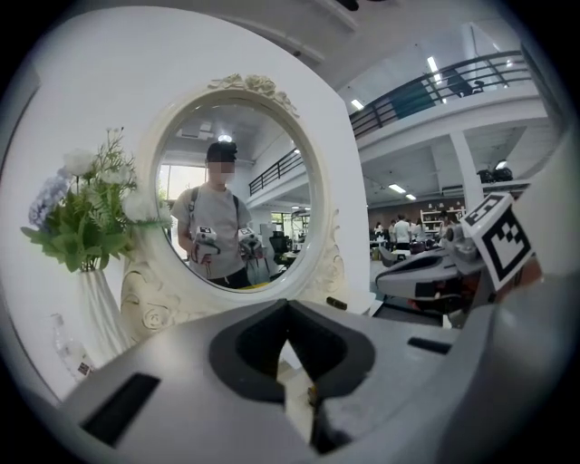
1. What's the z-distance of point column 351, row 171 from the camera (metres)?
0.626 metres or so.
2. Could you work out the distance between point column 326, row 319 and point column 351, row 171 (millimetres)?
They're about 724 millimetres apart.
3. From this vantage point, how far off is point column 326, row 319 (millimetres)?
Maybe 71 millimetres.
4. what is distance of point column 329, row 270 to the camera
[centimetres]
I'd say 44.2 centimetres.
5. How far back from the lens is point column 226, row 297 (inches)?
10.5 inches.
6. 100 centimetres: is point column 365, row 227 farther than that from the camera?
nope
